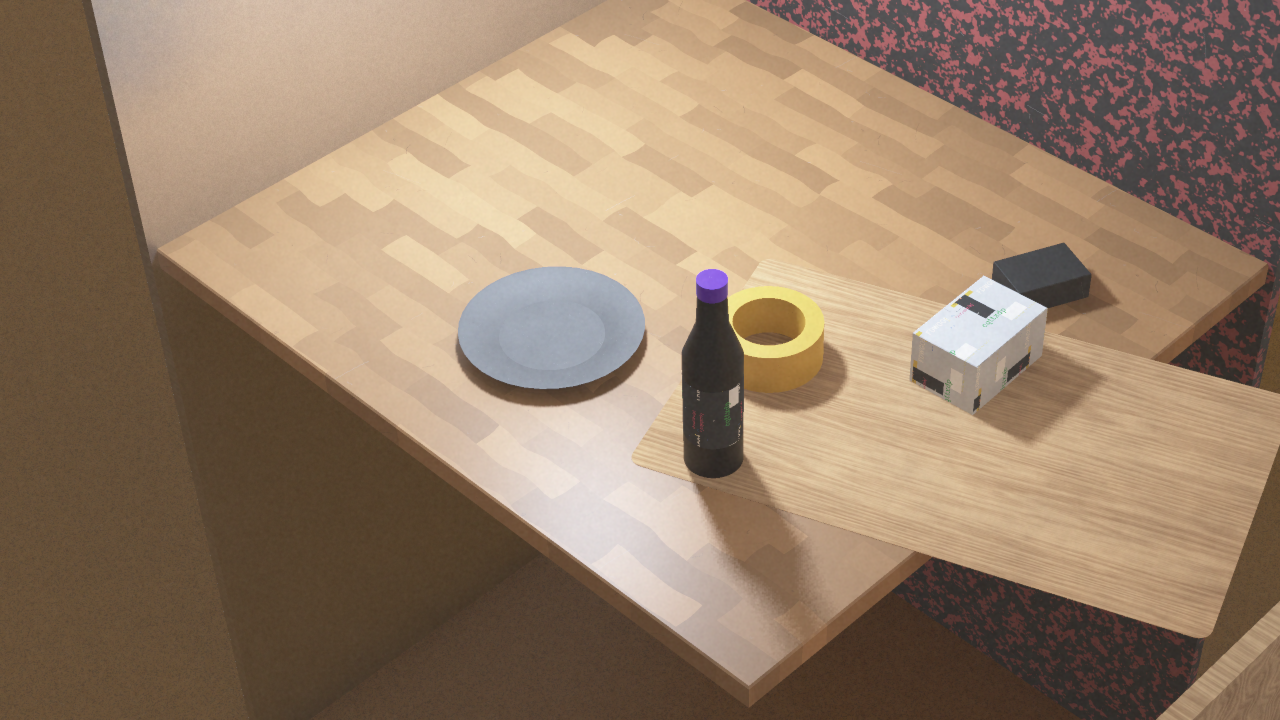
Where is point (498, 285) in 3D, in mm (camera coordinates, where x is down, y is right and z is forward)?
(-81, -154, 2365)

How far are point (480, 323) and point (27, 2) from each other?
2569 millimetres

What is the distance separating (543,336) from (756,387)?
241 millimetres

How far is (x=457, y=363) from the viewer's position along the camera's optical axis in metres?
2.295

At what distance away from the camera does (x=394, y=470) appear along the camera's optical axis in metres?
2.958

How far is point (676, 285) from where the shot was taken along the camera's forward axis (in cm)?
238.1

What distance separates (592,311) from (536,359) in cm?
9.5

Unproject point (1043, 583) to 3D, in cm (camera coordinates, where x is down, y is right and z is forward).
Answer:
(20.9, 37.8, 203.8)

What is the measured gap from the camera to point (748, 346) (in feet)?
7.311

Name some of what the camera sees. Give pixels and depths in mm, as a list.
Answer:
- box (977, 344): 2193 mm

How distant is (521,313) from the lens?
7.698 feet

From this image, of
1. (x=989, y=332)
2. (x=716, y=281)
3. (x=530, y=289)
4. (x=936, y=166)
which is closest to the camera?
(x=716, y=281)

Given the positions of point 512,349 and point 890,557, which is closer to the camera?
point 890,557

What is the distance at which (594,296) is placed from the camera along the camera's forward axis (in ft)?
7.728

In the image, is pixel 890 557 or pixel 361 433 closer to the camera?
pixel 890 557

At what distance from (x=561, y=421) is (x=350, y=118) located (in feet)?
1.849

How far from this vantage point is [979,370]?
2.175m

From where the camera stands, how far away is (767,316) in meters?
2.302
